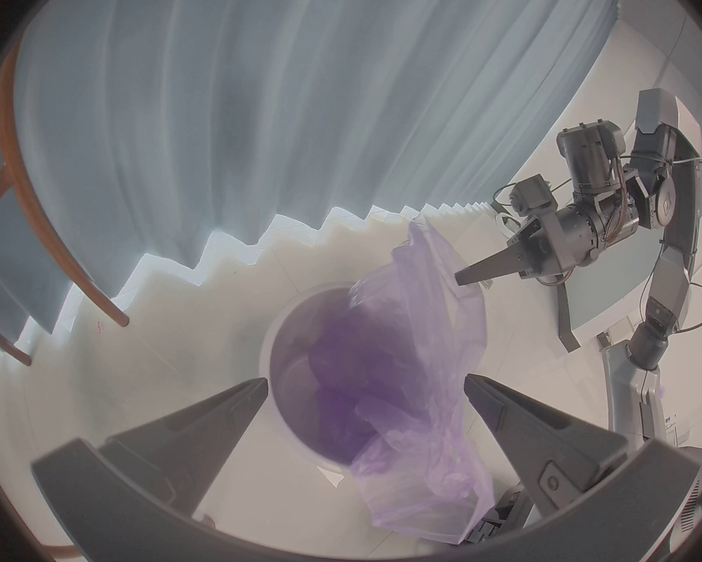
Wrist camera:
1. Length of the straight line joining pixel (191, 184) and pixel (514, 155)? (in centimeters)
Looks like 177.0 centimetres.
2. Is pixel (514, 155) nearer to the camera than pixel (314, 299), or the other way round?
Pixel (314, 299) is nearer the lens.
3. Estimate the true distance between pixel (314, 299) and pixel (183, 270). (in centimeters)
Close to 42.0 centimetres.
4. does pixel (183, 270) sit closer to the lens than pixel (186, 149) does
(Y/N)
N
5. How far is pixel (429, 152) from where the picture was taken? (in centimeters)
Looks like 65.5 centimetres.
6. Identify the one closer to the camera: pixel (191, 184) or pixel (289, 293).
Pixel (191, 184) is nearer.
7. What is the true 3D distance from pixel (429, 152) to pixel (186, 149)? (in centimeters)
About 73.3 centimetres, straight-line.
